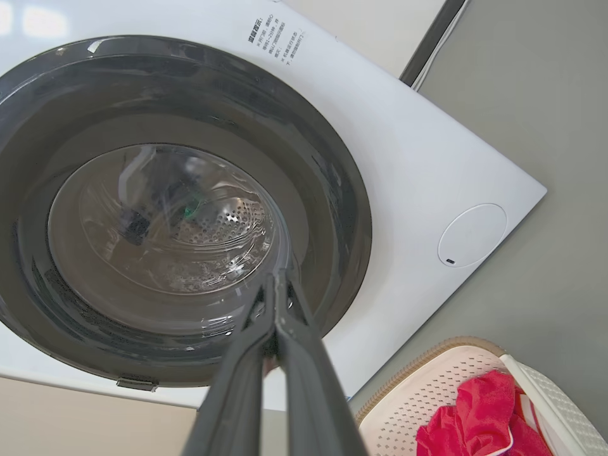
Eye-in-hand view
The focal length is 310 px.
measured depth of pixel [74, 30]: 23.5 centimeters.
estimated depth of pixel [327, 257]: 38.5 centimeters.
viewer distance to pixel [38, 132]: 25.6 centimeters.
